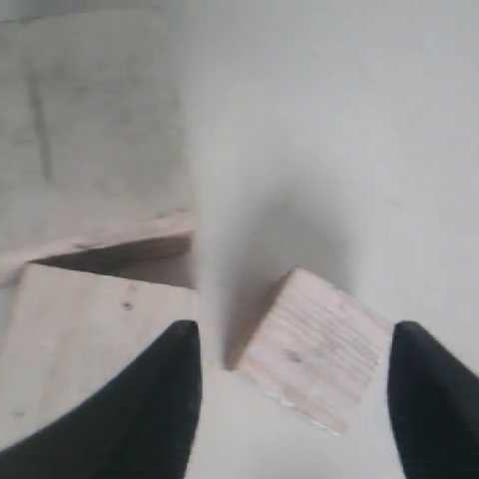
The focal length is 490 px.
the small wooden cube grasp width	1.9 inches
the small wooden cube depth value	7.6 inches
